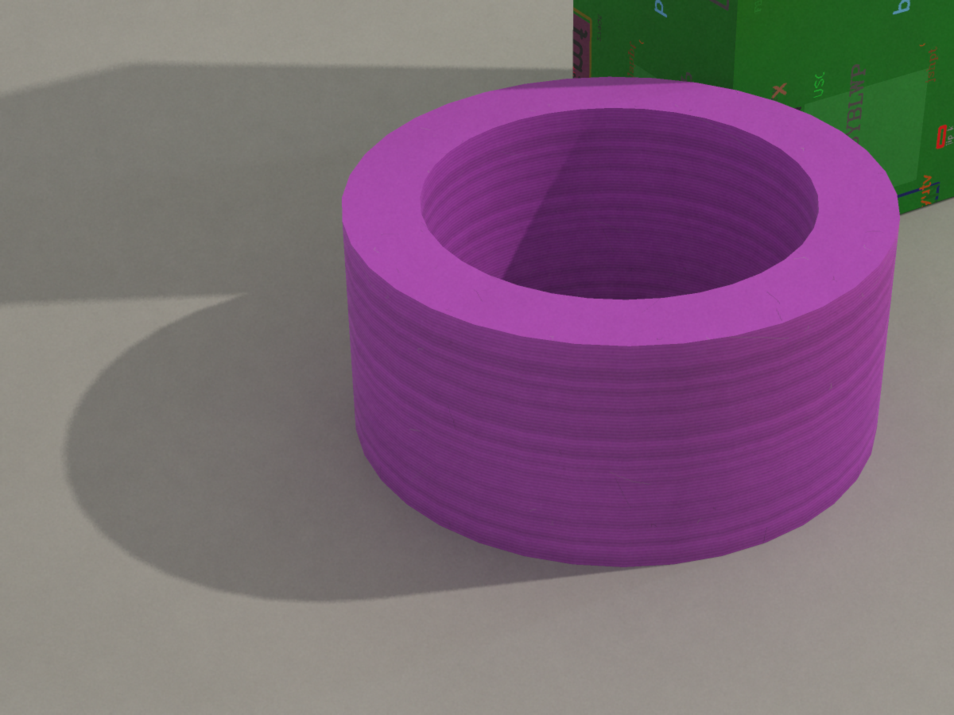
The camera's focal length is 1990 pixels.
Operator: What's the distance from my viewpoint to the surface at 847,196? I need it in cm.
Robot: The image puts the surface at 847,196 at a depth of 38.0 centimetres.
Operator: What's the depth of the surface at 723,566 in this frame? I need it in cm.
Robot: Looking through the camera, the surface at 723,566 is about 36.3 centimetres away.
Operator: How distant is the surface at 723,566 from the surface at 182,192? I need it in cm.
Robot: The vector from the surface at 182,192 to the surface at 723,566 has a length of 18.7 centimetres.
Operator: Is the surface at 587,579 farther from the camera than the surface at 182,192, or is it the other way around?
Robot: When the surface at 587,579 and the surface at 182,192 are compared by camera distance, the farther is the surface at 182,192.
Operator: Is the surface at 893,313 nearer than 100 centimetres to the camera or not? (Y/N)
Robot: Y.
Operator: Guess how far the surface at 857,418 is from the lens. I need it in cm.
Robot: Along the camera's viewing axis, the surface at 857,418 is 37.4 centimetres out.
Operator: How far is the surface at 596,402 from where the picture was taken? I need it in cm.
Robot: The camera's distance to the surface at 596,402 comes out to 34.4 centimetres.
